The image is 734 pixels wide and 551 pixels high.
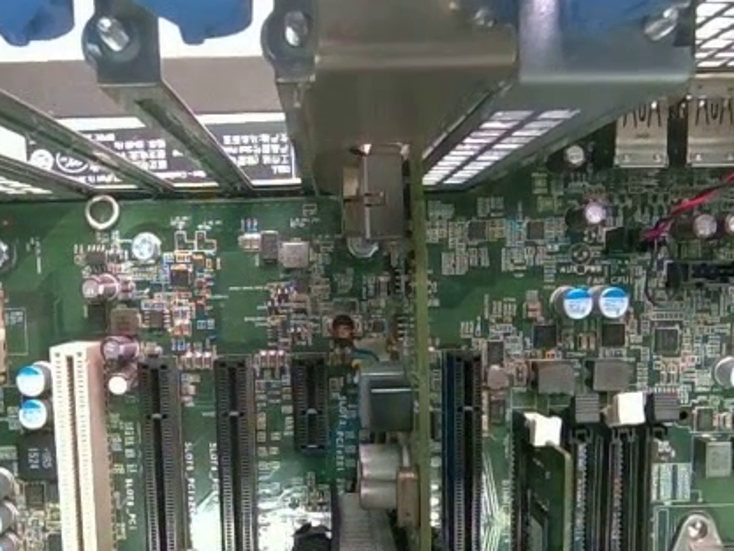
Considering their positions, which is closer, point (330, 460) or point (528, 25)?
point (528, 25)

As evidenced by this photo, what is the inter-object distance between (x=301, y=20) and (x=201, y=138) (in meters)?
0.043

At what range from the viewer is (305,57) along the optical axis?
8.1cm

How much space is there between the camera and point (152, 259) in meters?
0.184

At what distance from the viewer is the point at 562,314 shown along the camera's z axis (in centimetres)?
18.7

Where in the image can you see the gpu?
(419, 435)

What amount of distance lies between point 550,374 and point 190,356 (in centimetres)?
9.7

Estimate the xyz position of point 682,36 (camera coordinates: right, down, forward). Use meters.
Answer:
(0.036, -0.027, 0.083)

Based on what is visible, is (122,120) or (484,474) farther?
(484,474)

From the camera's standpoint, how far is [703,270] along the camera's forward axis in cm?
18.7

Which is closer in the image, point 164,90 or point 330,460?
point 164,90

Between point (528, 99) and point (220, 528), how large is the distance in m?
0.145

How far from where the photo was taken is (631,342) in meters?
0.193

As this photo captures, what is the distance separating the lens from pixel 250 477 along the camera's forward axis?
18.5cm

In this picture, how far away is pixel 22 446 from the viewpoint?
7.07 inches

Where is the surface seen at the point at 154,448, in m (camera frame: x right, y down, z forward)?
(-0.058, 0.047, 0.182)

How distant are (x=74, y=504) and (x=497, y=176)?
13.7 cm

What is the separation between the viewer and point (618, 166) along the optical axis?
17.8cm
